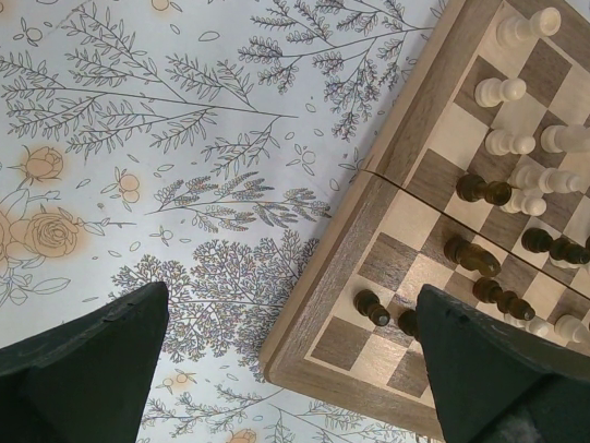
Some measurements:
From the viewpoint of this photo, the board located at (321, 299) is 10 inches away.
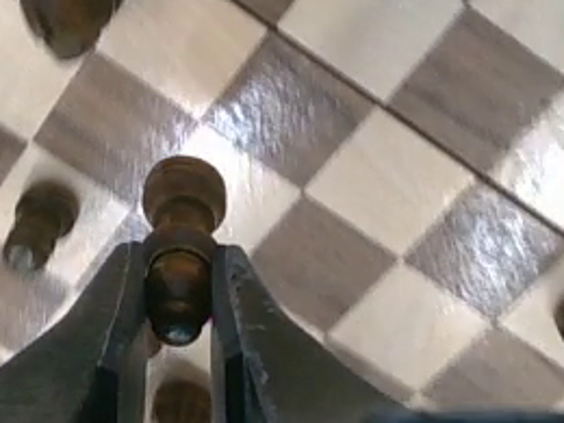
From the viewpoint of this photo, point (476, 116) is 8 inches away.
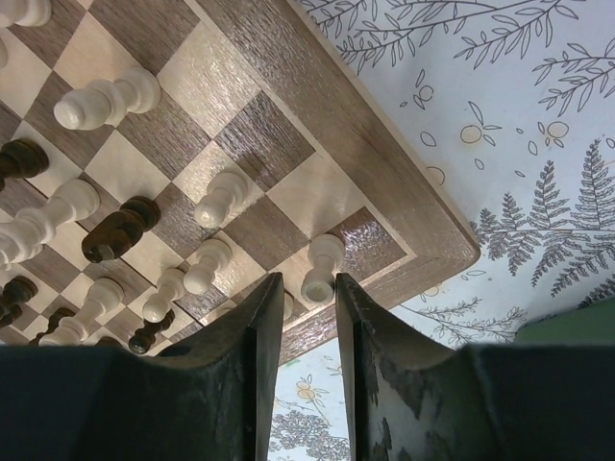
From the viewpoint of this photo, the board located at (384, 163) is 6 inches away.
